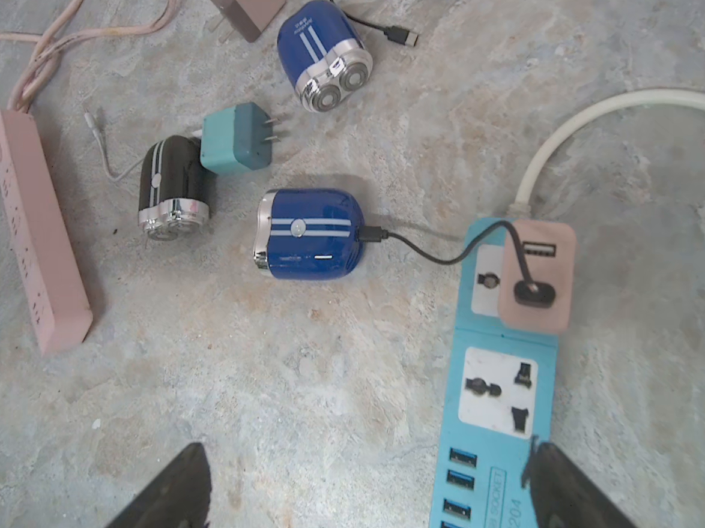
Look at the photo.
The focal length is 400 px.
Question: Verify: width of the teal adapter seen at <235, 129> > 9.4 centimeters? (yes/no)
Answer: No

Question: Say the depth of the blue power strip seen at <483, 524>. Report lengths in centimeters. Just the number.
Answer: 18.9

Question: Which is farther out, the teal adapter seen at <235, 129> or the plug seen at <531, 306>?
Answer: teal adapter

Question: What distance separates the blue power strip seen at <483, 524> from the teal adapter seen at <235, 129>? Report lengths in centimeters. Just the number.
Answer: 26.8

